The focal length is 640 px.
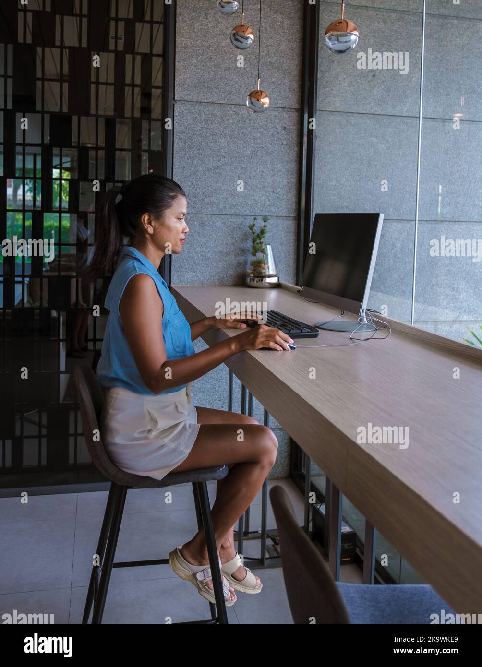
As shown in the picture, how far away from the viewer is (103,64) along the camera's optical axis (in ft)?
10.3

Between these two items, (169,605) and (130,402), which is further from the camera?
(169,605)

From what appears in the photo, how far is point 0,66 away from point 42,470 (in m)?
1.99

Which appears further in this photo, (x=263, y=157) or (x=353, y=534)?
(x=263, y=157)

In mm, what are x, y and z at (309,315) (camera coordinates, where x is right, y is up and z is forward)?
(258, 66, 2408)

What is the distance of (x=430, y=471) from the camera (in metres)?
0.89

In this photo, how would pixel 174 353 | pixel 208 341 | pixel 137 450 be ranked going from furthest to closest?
pixel 208 341
pixel 174 353
pixel 137 450

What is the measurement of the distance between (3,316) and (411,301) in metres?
1.98

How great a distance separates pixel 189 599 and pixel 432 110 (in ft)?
6.44

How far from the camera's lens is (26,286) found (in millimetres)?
3191

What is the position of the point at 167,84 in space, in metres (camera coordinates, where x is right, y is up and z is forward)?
(-0.37, 1.25, 3.20)

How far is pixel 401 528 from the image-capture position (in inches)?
33.4

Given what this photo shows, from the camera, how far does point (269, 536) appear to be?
278 centimetres

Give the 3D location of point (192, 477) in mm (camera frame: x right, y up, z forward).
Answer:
(-127, -374, 1661)

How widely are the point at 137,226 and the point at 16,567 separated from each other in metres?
1.47

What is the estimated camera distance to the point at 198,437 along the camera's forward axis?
1.72m

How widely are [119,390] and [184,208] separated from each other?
2.10ft

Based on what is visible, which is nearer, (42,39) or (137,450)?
(137,450)

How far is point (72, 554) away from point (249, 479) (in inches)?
48.2

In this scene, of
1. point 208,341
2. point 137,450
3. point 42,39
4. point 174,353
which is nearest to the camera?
point 137,450

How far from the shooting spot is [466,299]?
6.70 feet

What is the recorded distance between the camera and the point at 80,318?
328 centimetres

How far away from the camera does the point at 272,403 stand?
1.55 metres
